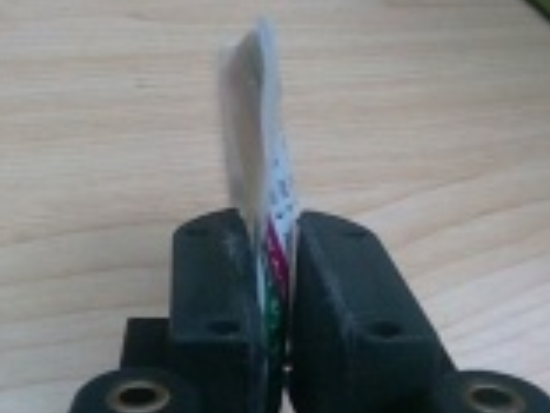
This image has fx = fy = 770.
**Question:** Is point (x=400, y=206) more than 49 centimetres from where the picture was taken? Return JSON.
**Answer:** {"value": false}

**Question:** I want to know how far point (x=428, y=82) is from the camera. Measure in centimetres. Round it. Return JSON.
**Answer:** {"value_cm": 25}

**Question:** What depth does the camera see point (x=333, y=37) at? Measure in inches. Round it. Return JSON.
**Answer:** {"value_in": 10}

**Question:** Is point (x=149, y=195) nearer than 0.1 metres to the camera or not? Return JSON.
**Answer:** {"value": false}

